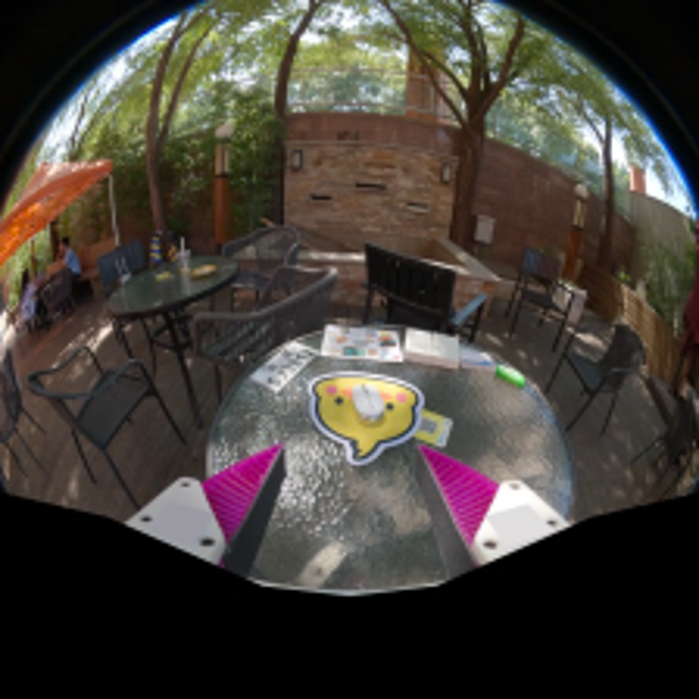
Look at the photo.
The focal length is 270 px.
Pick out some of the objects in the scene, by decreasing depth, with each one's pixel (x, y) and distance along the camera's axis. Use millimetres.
black metal chair: [541, 276]; 2366 mm
lamp post: [223, 135]; 2262 mm
black metal chair: [260, 254]; 2206 mm
black metal chair: [416, 291]; 1194 mm
round glass table: [163, 291]; 1024 mm
gray wicker chair: [294, 301]; 878 mm
open book: [429, 347]; 697 mm
green marker: [513, 376]; 636 mm
yellow cartoon mouse pad: [369, 413]; 500 mm
round glass table: [335, 525]; 337 mm

